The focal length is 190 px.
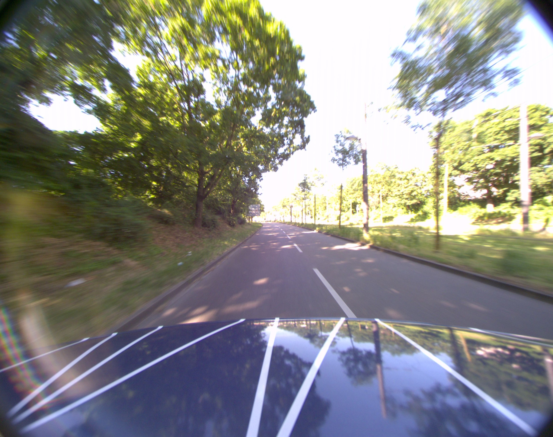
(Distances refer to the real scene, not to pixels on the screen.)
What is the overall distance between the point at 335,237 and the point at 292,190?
102 ft

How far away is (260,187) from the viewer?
82.5 feet

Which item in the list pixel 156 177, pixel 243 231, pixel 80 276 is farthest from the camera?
pixel 243 231

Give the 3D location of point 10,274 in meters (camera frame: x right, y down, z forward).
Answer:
(-4.33, 0.87, 3.14)

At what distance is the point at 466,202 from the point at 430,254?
3117 cm

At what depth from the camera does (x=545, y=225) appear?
1723 centimetres

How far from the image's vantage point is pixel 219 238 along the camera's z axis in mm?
12341

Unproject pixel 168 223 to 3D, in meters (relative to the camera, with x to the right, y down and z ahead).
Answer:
(-5.17, 0.13, 9.17)

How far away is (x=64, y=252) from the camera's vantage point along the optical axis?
13.5ft

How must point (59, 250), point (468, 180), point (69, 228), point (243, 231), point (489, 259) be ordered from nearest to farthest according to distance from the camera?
point (59, 250), point (69, 228), point (489, 259), point (243, 231), point (468, 180)

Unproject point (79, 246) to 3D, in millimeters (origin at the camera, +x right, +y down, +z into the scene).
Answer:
(-4729, 627, 4625)

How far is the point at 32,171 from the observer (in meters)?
4.93

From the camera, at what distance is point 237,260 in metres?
8.06

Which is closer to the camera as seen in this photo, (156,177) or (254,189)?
(156,177)

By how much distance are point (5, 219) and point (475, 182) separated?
3487 cm

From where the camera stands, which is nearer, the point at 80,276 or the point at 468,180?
the point at 80,276

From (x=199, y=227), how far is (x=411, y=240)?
1109cm

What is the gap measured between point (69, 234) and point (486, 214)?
35765 millimetres

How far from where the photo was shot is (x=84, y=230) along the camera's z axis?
537 centimetres

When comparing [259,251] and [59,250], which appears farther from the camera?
[259,251]

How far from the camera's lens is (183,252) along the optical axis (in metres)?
7.72

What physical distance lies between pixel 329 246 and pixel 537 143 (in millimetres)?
23593

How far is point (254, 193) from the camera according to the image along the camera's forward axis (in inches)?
908
